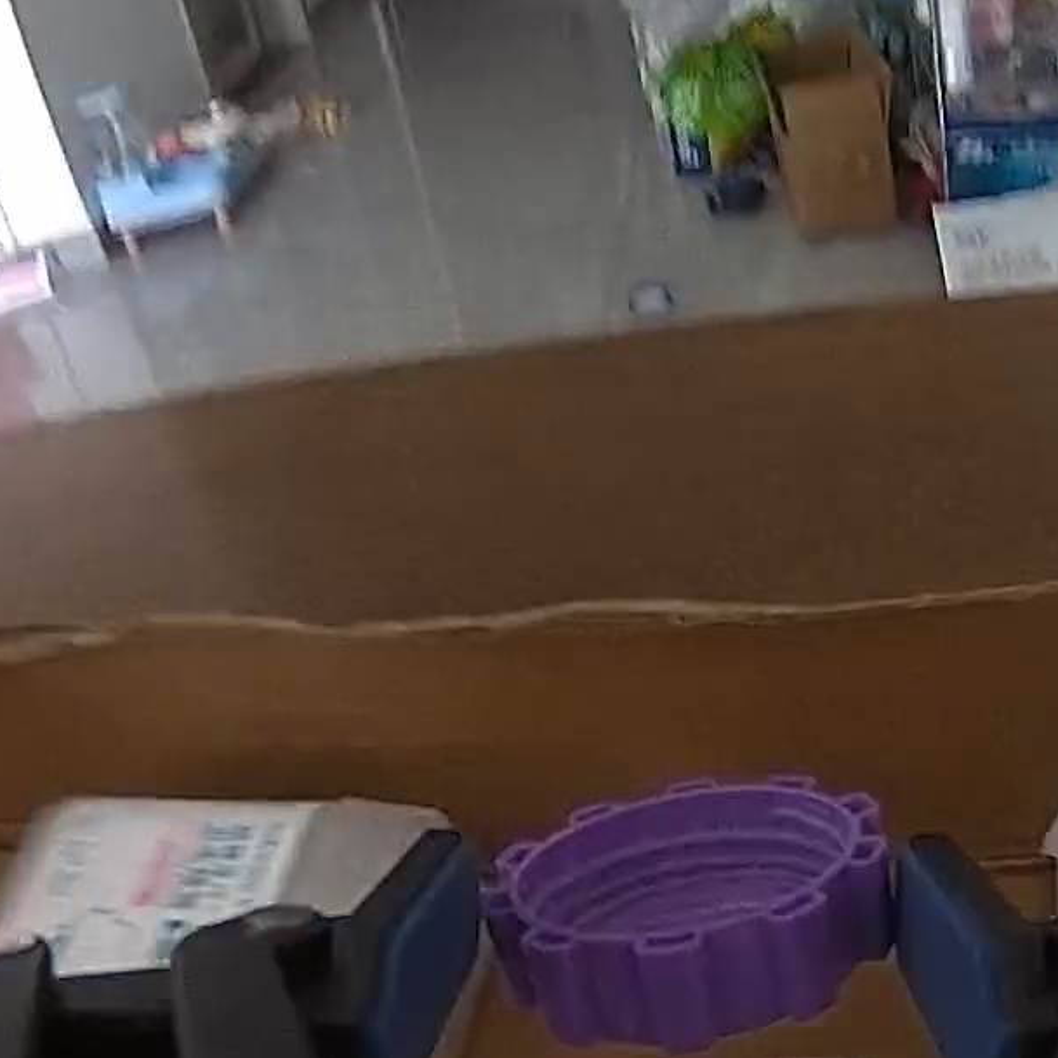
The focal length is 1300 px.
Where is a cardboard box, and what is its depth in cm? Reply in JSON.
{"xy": [834, 138], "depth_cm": 191.0}
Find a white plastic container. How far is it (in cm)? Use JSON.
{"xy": [110, 883], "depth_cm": 19.8}
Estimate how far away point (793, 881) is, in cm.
13.7
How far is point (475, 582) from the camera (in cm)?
31.5
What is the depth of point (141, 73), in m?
2.718
